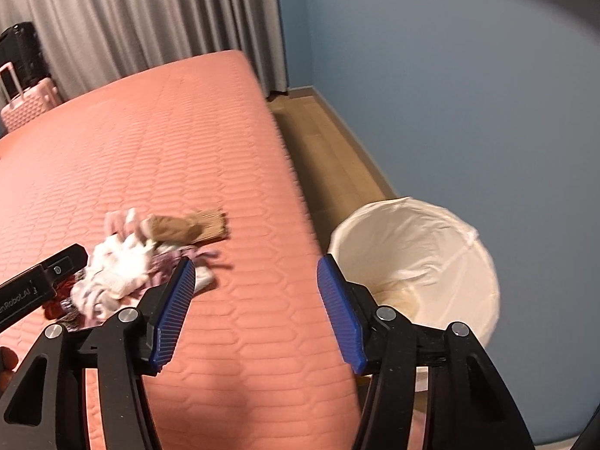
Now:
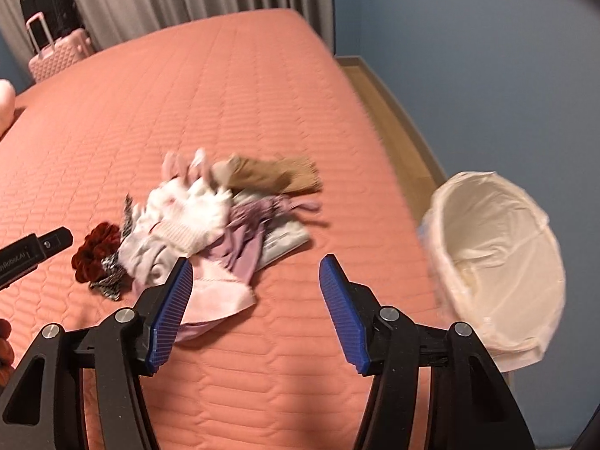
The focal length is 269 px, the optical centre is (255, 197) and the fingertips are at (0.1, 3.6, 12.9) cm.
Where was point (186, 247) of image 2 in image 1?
[118, 290]
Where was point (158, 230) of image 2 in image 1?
[98, 278]
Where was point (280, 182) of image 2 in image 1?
[192, 234]
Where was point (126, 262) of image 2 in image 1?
[77, 303]
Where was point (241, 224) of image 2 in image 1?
[157, 271]
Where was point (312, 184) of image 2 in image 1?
[220, 233]
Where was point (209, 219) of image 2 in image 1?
[137, 267]
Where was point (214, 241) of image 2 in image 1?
[142, 284]
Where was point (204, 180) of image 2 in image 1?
[135, 235]
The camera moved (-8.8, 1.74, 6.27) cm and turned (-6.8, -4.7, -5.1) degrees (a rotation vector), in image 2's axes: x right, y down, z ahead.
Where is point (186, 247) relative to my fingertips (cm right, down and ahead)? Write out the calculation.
In image 1: (118, 290)
Lens distortion: too large to triangulate
Depth by eye: about 25.3 cm
Right of the camera: about -6.7 cm
Down from the camera: about 4.8 cm
From the fingertips = (right, down, depth) - fingertips = (-6.7, 4.8, 25.3) - (0.1, 3.6, 12.9) = (-6.8, 1.2, 12.4) cm
Between the fingers? no
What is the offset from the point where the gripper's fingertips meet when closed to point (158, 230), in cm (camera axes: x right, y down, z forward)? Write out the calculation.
In image 1: (98, 278)
Lens distortion: too large to triangulate
Depth by eye: about 25.4 cm
Right of the camera: about -9.5 cm
Down from the camera: about 3.3 cm
From the fingertips = (right, down, depth) - fingertips = (-9.5, 3.3, 25.4) - (0.1, 3.6, 12.9) = (-9.6, -0.3, 12.5) cm
Between the fingers? no
